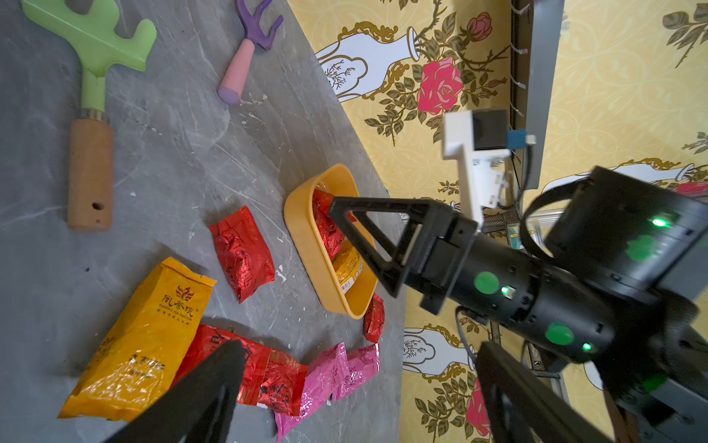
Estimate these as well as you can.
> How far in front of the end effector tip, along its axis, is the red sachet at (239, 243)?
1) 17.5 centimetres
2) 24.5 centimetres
1)
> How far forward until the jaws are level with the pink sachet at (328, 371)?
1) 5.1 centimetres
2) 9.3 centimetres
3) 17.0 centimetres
3)
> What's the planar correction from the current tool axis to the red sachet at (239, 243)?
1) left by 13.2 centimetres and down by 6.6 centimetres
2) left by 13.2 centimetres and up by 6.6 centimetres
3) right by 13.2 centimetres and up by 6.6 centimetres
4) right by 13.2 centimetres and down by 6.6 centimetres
1)
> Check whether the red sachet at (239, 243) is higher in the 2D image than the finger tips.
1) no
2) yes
2)
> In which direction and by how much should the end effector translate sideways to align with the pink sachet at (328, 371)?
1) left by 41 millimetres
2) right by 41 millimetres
1)
